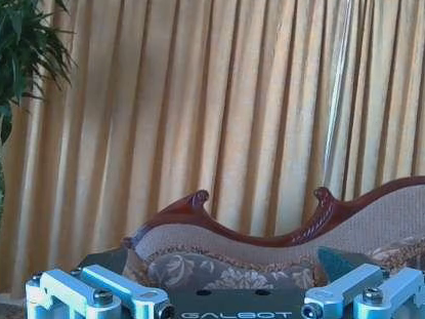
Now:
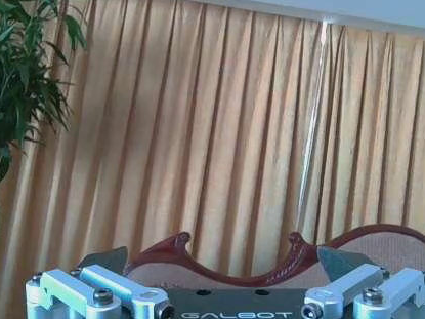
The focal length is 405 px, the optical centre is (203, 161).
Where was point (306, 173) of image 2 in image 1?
[333, 124]
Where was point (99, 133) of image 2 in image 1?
[108, 89]
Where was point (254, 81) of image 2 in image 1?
[274, 24]
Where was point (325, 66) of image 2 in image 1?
[353, 3]
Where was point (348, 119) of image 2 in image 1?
[380, 63]
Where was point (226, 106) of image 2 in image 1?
[244, 53]
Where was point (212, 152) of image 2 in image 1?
[230, 104]
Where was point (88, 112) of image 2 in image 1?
[95, 66]
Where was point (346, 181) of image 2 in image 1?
[377, 131]
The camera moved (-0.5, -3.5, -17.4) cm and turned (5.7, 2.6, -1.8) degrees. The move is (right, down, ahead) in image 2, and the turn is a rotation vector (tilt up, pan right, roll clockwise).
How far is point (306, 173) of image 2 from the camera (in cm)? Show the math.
In image 1: (333, 124)
Lens distortion: small
Without the rotation = (333, 124) rotated by (-5.7, -2.6, 1.8) degrees = (313, 168)
Parallax in x = 313 - 306 = 7 px, too small to triangulate
Depth ≈ 259.8 cm
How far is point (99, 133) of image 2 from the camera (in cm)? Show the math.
In image 1: (108, 89)
Lens distortion: small
Without the rotation = (108, 89) rotated by (-5.7, -2.6, 1.8) degrees = (91, 126)
Parallax in x = 91 - 99 = -8 px, too small to triangulate
Depth ≈ 258.1 cm
